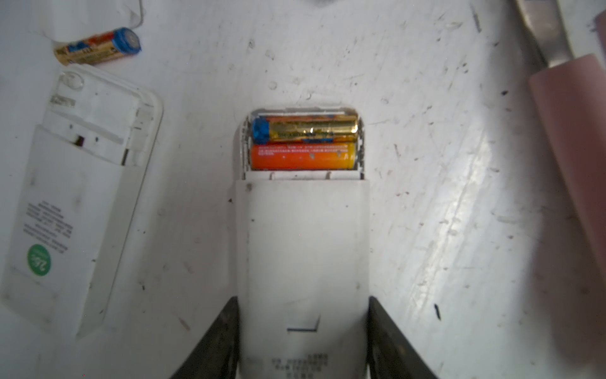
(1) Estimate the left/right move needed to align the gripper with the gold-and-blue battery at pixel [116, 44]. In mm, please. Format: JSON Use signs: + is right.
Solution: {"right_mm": -88}
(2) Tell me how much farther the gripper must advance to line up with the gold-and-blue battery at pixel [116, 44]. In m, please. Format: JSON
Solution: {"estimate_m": 0.061}
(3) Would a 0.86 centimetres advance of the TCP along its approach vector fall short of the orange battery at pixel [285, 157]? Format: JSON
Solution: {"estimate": true}
